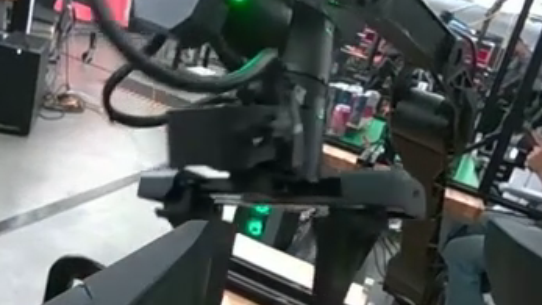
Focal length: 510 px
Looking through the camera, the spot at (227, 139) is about 26.1 centimetres away.
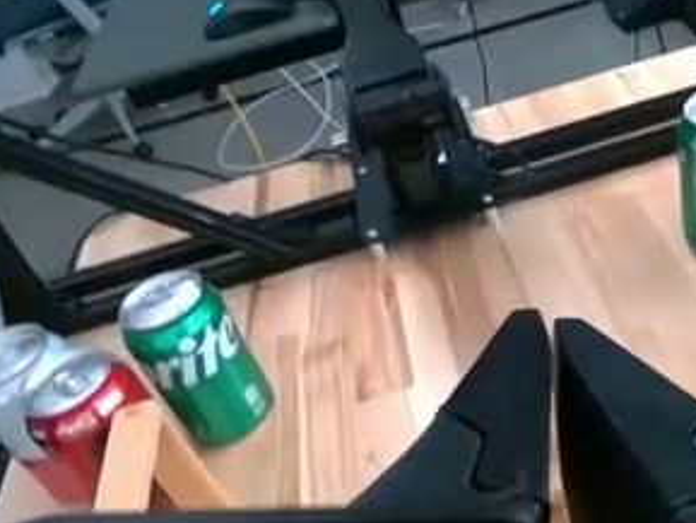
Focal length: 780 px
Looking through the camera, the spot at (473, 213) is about 70.8 centimetres away.
